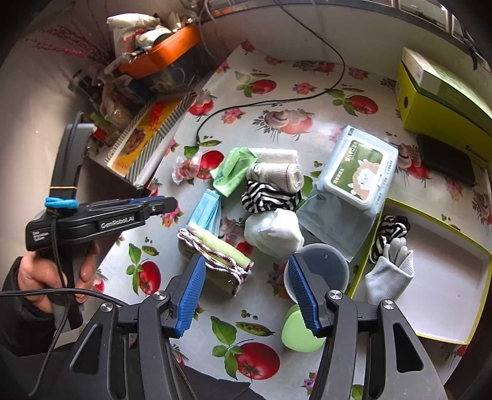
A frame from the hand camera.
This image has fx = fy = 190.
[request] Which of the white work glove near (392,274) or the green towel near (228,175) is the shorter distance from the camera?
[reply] white work glove
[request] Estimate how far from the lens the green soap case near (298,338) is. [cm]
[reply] 15.9
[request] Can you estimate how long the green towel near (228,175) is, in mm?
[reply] 84
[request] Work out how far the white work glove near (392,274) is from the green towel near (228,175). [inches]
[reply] 11.1
